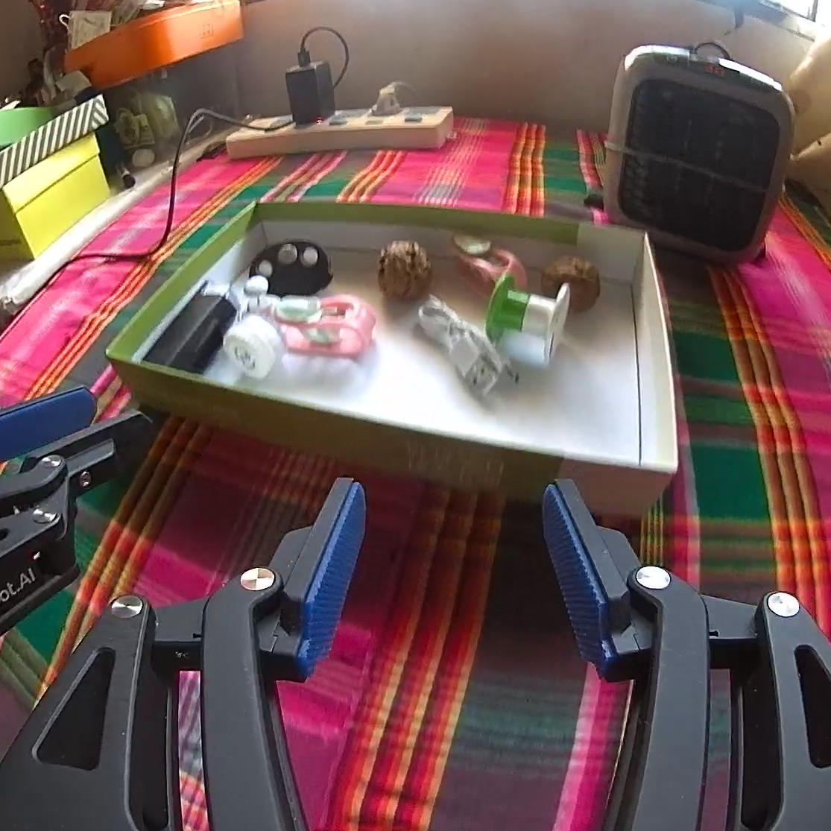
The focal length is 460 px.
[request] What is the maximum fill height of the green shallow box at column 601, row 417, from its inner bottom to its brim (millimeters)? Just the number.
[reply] 36
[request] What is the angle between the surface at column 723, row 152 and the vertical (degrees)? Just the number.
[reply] 6
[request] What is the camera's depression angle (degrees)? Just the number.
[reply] 52
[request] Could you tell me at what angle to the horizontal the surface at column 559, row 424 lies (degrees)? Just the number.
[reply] 2
